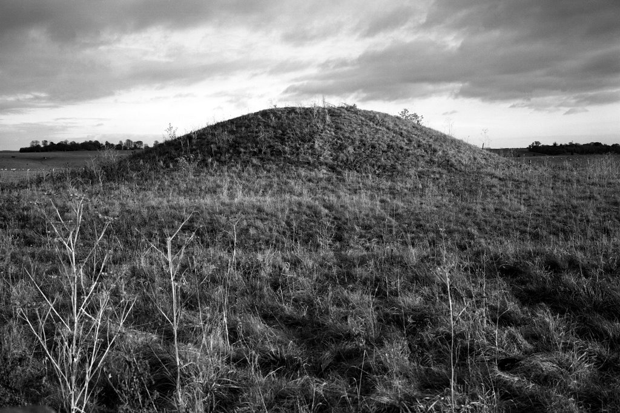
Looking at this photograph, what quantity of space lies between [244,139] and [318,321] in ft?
48.4

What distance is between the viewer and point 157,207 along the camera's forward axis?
1072cm

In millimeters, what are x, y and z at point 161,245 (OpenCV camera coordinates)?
(-2614, 684, 7199)

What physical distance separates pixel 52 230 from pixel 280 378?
23.3ft

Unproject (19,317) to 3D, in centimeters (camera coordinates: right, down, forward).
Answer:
(-335, 128, 470)

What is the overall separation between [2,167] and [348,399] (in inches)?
1646

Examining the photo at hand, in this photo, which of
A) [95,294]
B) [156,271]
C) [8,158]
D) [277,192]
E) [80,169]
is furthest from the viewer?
[8,158]

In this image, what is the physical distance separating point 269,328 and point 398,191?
390 inches

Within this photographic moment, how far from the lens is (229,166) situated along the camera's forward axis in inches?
644

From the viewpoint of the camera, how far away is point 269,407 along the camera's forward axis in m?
3.23

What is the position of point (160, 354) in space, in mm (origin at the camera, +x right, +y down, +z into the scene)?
(-1449, 1440, 3959)

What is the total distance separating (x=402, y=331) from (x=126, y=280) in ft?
12.8

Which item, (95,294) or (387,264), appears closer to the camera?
(95,294)

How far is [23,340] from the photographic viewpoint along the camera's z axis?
4.05m

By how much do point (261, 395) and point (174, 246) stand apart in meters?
4.91

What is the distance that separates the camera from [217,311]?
173 inches

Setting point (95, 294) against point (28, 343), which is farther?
point (95, 294)

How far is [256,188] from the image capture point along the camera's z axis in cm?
1384

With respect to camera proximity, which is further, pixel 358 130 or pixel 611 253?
pixel 358 130

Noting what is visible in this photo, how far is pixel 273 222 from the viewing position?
31.4 feet

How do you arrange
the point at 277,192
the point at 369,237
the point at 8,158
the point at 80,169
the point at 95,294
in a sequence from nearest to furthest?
the point at 95,294, the point at 369,237, the point at 277,192, the point at 80,169, the point at 8,158

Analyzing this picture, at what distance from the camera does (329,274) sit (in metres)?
6.21

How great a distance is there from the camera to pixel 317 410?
322cm
